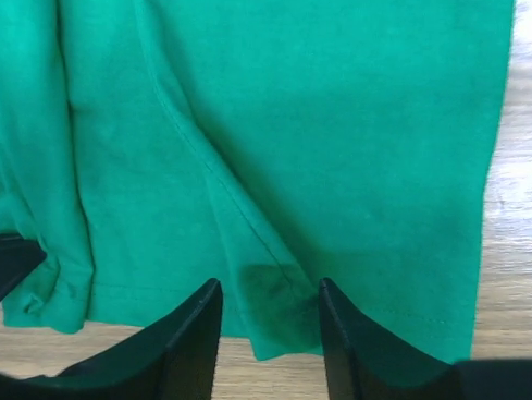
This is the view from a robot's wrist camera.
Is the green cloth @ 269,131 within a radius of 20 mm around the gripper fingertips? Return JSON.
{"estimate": false}

